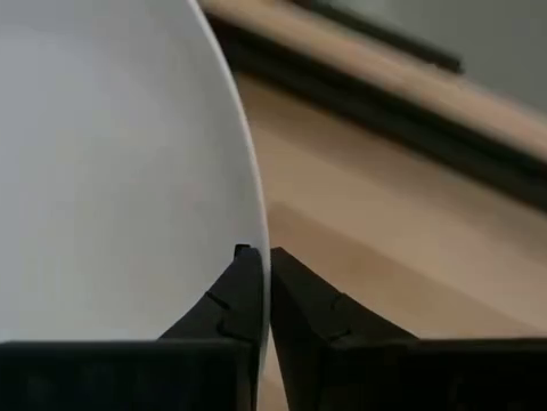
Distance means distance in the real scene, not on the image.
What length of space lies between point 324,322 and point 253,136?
0.501 feet

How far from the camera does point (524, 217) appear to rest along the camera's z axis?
0.20 metres

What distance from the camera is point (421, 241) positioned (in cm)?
20.2

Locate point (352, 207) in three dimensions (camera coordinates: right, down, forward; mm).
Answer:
(42, 1, 203)

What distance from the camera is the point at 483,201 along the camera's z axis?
0.20m

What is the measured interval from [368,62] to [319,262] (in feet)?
0.35

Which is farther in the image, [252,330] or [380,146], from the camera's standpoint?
[380,146]

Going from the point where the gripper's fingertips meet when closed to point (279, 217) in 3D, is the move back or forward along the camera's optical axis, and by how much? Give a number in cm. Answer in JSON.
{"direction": "forward", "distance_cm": 9.5}

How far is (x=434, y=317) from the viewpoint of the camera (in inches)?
7.97

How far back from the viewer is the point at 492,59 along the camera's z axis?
20.2cm

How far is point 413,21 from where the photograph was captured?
203mm

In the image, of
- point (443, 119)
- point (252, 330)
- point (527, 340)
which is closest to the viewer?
point (527, 340)

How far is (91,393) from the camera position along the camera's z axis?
0.04 metres

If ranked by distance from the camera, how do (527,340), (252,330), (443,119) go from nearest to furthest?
(527,340), (252,330), (443,119)

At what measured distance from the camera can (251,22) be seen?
0.20 m

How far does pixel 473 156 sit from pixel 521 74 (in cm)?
5.0

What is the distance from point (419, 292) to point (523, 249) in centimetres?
5.5

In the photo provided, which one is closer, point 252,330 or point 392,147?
point 252,330

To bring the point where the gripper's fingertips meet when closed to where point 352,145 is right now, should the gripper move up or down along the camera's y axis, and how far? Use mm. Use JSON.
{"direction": "up", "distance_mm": 50}

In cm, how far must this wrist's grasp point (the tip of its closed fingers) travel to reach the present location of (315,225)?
9.7

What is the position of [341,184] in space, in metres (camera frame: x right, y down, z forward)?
(0.036, -0.011, 0.204)

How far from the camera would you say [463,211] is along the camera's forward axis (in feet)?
0.66

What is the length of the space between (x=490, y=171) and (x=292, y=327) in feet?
0.54

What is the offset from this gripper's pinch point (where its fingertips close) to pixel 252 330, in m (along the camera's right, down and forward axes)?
(-0.003, 0.003, -0.047)

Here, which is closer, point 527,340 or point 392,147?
point 527,340

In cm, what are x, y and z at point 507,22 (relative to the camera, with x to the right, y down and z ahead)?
(12.1, -9.5, 20.3)

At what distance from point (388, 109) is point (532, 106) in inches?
2.86
